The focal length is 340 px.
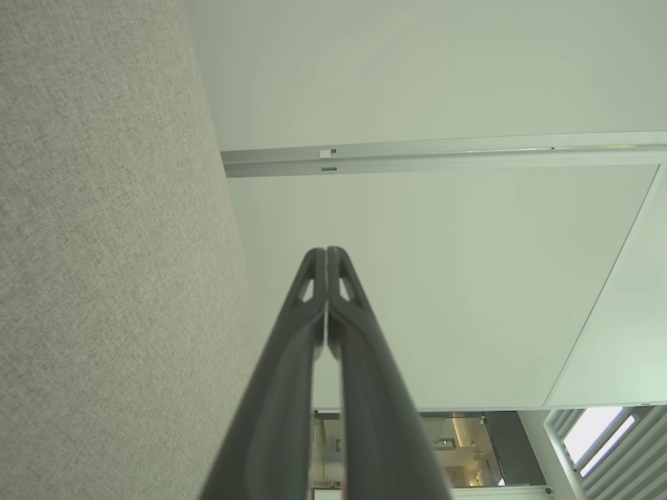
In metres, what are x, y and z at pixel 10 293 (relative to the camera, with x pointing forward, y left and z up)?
(0.139, 0.142, -0.019)

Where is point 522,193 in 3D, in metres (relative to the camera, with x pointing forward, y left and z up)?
(0.760, -0.419, 0.126)

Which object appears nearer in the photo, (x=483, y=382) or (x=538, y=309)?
(x=538, y=309)

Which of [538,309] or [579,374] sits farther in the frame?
[579,374]

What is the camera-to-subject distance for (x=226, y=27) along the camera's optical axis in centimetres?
58.6

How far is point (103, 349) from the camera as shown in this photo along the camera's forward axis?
0.194 metres

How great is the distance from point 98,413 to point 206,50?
0.637 meters

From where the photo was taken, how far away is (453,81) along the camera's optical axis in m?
0.636

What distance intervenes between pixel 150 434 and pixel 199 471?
0.102m

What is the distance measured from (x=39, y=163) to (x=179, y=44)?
0.199 m

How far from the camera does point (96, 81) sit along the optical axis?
0.606 feet

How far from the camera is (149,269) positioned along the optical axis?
23.7 centimetres

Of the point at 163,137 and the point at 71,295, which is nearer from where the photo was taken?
the point at 71,295

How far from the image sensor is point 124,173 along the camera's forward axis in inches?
8.25

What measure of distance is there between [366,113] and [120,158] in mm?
554

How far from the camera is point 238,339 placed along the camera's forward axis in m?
0.432

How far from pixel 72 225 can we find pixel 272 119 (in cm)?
57.4

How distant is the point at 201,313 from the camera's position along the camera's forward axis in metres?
0.322

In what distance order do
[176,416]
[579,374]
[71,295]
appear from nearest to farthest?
[71,295] → [176,416] → [579,374]

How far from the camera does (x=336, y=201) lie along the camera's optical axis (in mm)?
796

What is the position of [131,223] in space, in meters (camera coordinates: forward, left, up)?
(0.217, 0.134, 0.018)

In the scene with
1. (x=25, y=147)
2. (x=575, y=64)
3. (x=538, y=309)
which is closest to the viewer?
(x=25, y=147)

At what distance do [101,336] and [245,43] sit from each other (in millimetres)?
597
